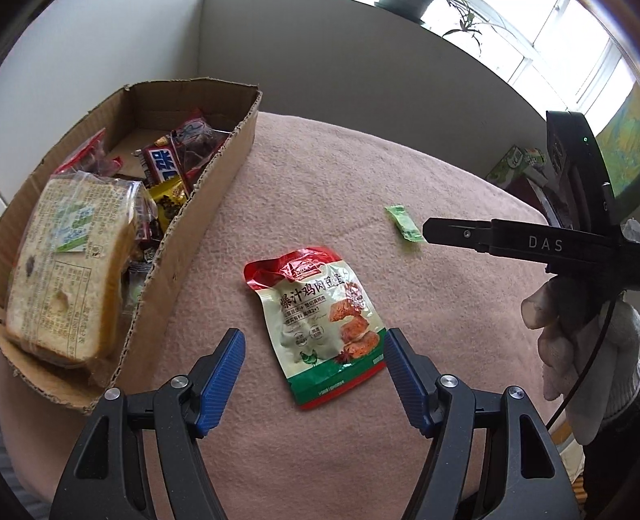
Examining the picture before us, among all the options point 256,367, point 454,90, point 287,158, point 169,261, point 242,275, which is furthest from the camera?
point 454,90

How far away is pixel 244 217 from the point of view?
17.9 cm

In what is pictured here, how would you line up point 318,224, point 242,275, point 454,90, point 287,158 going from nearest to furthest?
1. point 242,275
2. point 318,224
3. point 287,158
4. point 454,90

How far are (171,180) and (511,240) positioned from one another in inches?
8.36

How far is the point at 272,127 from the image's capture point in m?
0.243

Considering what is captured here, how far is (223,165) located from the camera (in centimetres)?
13.9

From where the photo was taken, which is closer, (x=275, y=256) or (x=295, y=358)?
(x=295, y=358)

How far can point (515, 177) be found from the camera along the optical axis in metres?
0.681

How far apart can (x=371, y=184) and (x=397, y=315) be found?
0.132m

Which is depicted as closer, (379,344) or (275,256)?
(379,344)

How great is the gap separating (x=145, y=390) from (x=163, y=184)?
125 mm

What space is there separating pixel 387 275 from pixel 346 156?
0.139m

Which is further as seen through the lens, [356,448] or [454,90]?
[454,90]

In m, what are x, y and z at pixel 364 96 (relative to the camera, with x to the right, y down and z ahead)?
(0.129, -0.470, 0.596)

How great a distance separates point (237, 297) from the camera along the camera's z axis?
14.9 centimetres

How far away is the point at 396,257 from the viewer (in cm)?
20.1

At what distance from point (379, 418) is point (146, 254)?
0.601ft

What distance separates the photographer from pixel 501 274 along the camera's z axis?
238mm

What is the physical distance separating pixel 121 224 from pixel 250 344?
0.102 m

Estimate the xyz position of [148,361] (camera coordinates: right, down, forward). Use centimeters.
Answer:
(-8.6, 5.1, 9.6)

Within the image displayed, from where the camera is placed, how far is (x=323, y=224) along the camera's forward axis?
0.647ft

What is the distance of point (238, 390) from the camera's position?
0.399 ft

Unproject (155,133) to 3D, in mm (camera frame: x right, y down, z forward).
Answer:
(-174, -136, 198)
